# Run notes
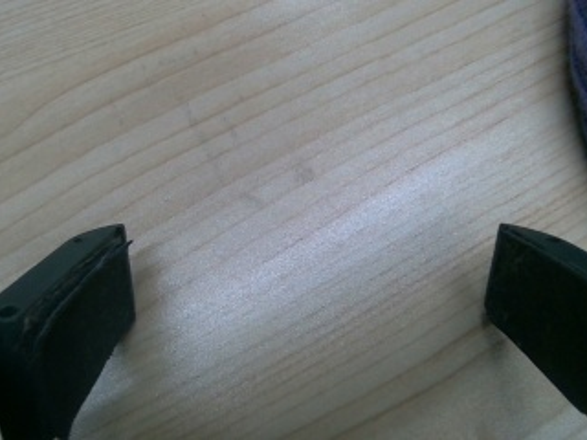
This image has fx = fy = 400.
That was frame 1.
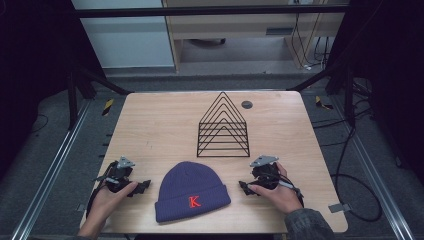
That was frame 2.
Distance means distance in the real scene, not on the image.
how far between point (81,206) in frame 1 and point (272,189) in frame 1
About 0.051 m, straight-line.
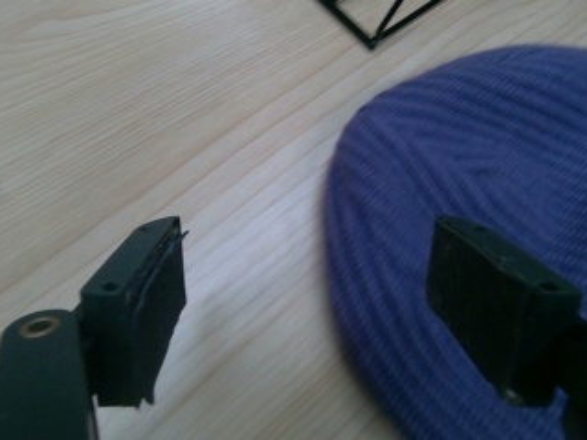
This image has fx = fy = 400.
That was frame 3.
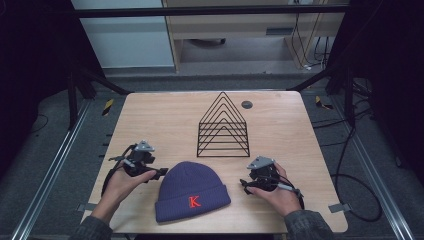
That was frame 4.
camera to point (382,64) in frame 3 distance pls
0.198 m from the camera.
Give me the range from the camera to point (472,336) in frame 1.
I'd estimate 0.098 m.
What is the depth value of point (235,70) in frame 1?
Depth: 0.119 m.
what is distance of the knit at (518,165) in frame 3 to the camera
0.177 m from the camera.
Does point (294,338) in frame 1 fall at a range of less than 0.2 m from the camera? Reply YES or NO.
YES.
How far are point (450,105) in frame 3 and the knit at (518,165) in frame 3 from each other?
Around 0.039 m, point to point.
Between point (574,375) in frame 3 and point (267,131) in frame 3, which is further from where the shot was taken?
I think point (267,131) in frame 3.
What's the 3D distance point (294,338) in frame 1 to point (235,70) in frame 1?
It comes to 0.079 m.
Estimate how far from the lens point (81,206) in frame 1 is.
Maybe 0.101 m.
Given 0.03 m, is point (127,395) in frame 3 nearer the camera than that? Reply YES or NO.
NO.
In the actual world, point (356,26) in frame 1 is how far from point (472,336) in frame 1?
My estimate is 0.097 m.
